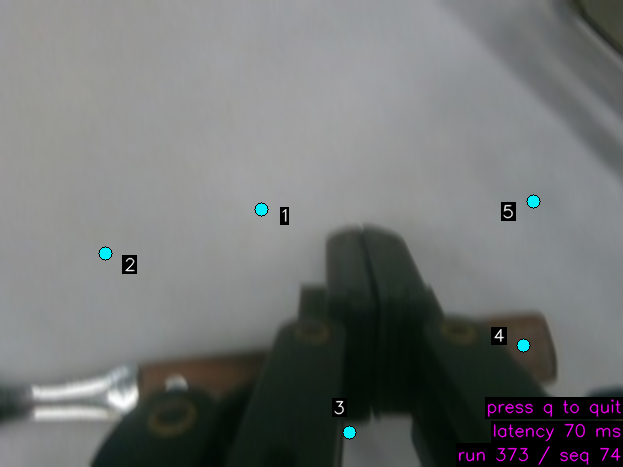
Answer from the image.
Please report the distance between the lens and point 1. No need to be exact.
approx. 12 cm
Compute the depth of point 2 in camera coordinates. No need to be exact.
approx. 12 cm
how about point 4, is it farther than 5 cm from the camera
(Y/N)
Y
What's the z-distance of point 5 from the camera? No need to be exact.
approx. 11 cm
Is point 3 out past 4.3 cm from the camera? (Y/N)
Y
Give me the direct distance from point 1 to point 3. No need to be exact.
approx. 6 cm
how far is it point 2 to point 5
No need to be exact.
approx. 12 cm
